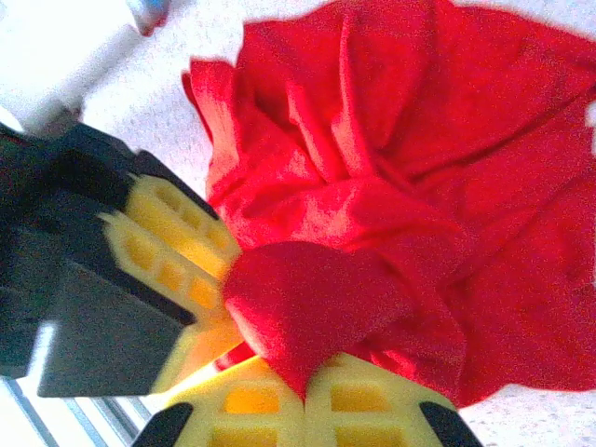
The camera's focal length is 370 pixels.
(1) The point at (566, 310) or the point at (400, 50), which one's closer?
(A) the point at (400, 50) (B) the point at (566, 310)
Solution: (B)
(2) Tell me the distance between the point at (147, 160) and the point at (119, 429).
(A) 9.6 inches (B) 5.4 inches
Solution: (A)
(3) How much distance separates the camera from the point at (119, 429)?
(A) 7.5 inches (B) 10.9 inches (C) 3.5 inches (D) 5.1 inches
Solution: (B)
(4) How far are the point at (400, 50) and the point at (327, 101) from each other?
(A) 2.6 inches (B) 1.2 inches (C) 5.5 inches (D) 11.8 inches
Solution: (A)
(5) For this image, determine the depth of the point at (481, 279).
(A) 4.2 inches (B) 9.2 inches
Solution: (B)
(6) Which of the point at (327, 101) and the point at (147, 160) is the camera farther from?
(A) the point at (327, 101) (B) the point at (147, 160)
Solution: (A)
